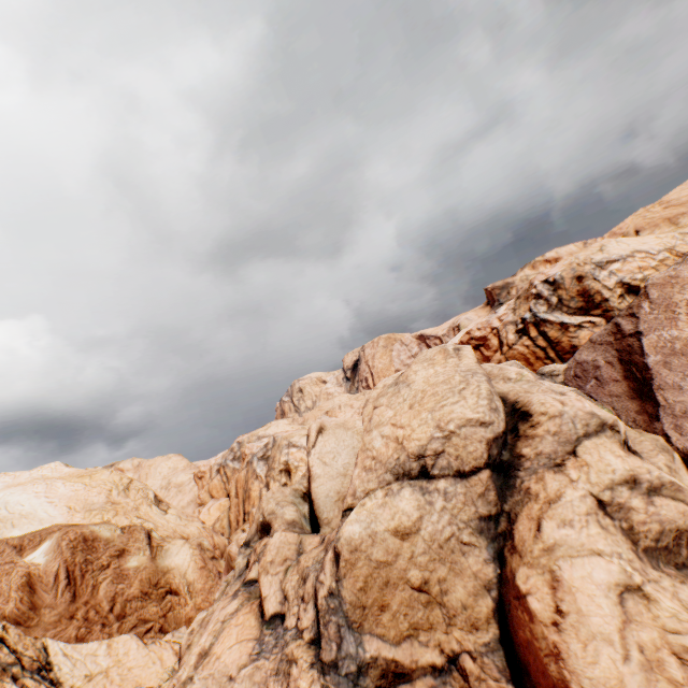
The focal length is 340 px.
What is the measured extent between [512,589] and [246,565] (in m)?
7.46

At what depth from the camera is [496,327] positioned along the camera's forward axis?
202 feet

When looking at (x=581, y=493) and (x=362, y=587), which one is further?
(x=362, y=587)

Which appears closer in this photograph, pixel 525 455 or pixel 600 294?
pixel 525 455

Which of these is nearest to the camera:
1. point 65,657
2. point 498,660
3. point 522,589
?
point 522,589

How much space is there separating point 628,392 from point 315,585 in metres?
6.03

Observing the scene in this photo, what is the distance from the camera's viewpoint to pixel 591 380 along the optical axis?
6.42m

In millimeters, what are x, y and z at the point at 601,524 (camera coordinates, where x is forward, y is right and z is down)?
(3410, 2552, 1785)

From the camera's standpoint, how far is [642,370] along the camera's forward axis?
5.60 meters

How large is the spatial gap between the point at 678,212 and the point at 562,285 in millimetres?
24594

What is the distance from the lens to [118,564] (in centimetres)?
2647

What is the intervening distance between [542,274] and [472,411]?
63053 mm

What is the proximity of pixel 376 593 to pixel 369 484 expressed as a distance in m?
1.38

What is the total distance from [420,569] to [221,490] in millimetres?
68765

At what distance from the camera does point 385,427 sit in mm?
5570

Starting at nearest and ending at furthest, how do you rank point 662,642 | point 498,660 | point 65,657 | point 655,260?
1. point 662,642
2. point 498,660
3. point 65,657
4. point 655,260

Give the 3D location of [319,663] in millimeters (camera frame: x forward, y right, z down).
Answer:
(4551, -320, 4231)

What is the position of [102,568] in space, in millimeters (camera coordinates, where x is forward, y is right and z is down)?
(25359, -17791, 16523)

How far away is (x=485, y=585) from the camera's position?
4133mm

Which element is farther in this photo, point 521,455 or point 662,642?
point 521,455

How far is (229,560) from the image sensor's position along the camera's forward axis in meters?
12.2

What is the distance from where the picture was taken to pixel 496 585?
13.4 ft

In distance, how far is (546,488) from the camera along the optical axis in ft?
12.8
